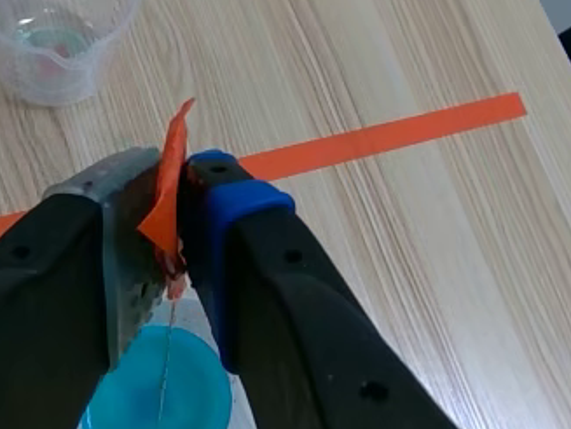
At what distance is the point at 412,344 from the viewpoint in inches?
17.90

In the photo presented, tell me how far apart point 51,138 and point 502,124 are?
0.329 metres

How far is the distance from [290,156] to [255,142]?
0.025 meters

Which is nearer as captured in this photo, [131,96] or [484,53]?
[131,96]

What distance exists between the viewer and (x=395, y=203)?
477 millimetres

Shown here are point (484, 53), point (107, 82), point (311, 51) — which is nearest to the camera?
point (107, 82)

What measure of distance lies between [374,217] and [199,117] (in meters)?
0.135

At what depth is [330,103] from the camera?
0.482m

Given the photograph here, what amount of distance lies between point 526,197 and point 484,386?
14.3 cm

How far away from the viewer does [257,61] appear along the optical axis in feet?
1.549

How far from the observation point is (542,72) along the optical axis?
1.807 ft

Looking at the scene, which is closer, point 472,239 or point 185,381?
point 185,381

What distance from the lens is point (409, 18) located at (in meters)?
0.523

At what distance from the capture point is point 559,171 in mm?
531

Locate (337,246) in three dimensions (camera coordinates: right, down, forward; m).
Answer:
(0.034, 0.021, 0.455)

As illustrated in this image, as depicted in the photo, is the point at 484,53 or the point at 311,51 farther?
the point at 484,53

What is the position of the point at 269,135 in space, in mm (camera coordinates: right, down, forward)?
(-11, -54, 461)

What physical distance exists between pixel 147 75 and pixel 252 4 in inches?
3.88

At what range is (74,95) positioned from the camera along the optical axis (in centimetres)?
40.6

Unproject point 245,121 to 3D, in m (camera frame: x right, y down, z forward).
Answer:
(-0.027, -0.063, 0.457)

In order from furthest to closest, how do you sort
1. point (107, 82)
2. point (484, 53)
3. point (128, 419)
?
point (484, 53)
point (107, 82)
point (128, 419)

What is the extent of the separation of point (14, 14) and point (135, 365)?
23.0 centimetres

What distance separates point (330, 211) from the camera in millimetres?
460
